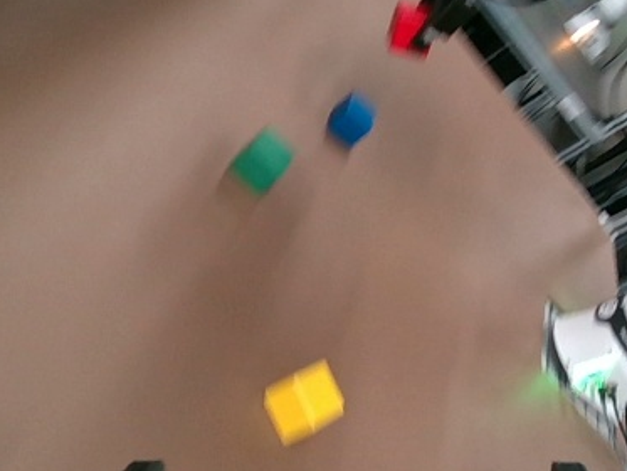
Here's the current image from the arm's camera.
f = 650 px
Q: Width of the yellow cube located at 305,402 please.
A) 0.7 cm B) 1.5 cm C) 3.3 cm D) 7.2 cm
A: D)
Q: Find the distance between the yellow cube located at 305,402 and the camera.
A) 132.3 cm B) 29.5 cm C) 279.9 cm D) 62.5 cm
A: D)
